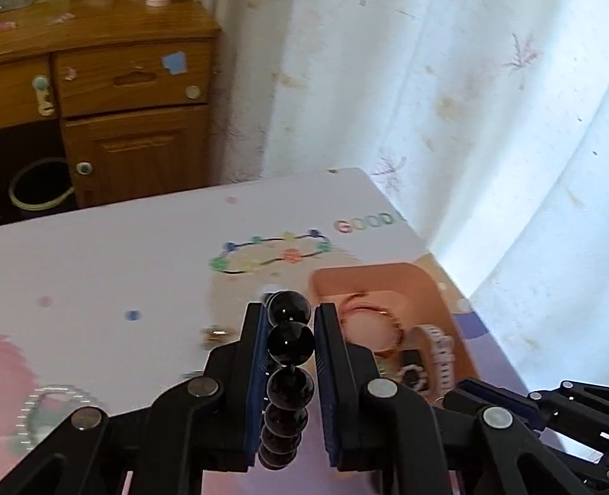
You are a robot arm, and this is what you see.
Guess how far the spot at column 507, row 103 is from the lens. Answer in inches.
approx. 13.0 in
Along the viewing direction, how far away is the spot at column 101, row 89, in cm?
approx. 63.8 cm
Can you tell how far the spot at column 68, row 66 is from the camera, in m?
approx. 0.566 m
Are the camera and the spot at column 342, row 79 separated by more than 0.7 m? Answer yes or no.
no
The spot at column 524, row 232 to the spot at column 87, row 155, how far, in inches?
approx. 32.8 in
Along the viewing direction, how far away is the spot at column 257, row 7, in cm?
approx. 52.0 cm
